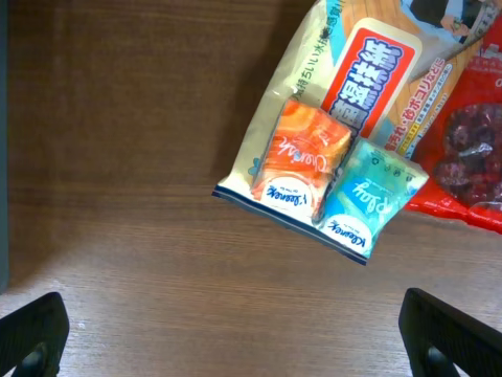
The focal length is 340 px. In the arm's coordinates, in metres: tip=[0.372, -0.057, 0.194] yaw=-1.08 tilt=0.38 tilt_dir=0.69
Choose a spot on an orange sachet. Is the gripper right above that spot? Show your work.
Orange sachet: pixel (309, 146)
Going straight down, the gripper lands at: (252, 212)
Error right in the picture ~ 0.040 m
Error up in the picture ~ 0.052 m
Picture right, in the arm's axes = (cos(yaw), sin(yaw)) = (cos(-1.08), sin(-1.08)) = (0.471, -0.882)
Picture up, in the arm's axes = (-sin(yaw), cos(yaw)) = (0.882, 0.471)
Move = error right * picture right + error up * picture up = 0.040 * (0.471, -0.882) + 0.052 * (0.882, 0.471) = (0.065, -0.011) m
Target = tip + move = (0.372, -0.057) + (0.065, -0.011) = (0.437, -0.068) m
Distance to move = sqrt(0.065**2 + (-0.011)**2) = 0.066 m
Lined up (within 0.02 m)? 0.066 >= 0.02, so no
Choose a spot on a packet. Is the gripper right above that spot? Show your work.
Packet: pixel (487, 148)
Going straight down, the gripper lands at: (252, 212)
Error right in the picture ~ 0.170 m
Error up in the picture ~ 0.053 m
Picture right, in the arm's axes = (cos(yaw), sin(yaw)) = (cos(-1.08), sin(-1.08)) = (0.471, -0.882)
Picture up, in the arm's axes = (-sin(yaw), cos(yaw)) = (0.882, 0.471)
Move = error right * picture right + error up * picture up = 0.170 * (0.471, -0.882) + 0.053 * (0.882, 0.471) = (0.127, -0.125) m
Target = tip + move = (0.372, -0.057) + (0.127, -0.125) = (0.499, -0.182) m
Distance to move = sqrt(0.127**2 + (-0.125)**2) = 0.178 m
Lined up (within 0.02 m)? 0.178 >= 0.02, so no
